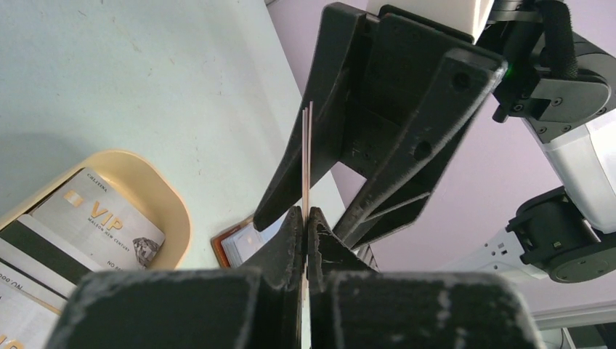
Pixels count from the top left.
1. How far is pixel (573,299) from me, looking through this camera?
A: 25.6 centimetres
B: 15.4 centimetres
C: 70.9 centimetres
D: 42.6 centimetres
C
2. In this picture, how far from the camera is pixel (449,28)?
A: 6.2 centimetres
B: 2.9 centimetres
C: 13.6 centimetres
C
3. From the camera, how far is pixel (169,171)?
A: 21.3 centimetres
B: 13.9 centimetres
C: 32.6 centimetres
C
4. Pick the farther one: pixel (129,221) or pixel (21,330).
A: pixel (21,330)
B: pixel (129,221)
B
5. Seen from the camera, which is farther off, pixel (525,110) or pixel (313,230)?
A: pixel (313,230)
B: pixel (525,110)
B
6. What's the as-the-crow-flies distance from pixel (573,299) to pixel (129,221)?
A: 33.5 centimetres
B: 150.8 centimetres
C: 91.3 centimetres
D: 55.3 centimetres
C
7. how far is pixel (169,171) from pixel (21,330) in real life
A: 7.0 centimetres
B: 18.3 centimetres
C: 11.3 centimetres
B
